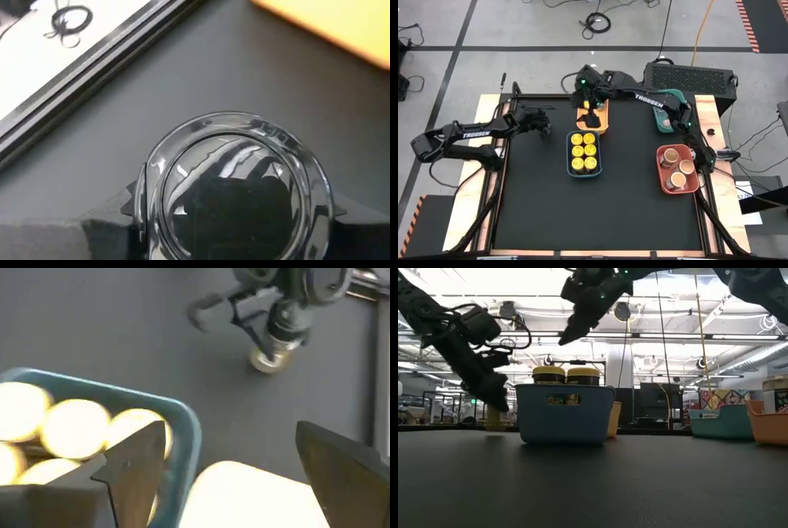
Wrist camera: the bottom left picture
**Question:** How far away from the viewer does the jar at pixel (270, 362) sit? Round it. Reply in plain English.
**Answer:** The jar at pixel (270, 362) has a depth from the camera of 34cm.

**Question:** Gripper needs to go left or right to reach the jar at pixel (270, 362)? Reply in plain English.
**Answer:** Compared with the jaws, the jar at pixel (270, 362) is off to the right.

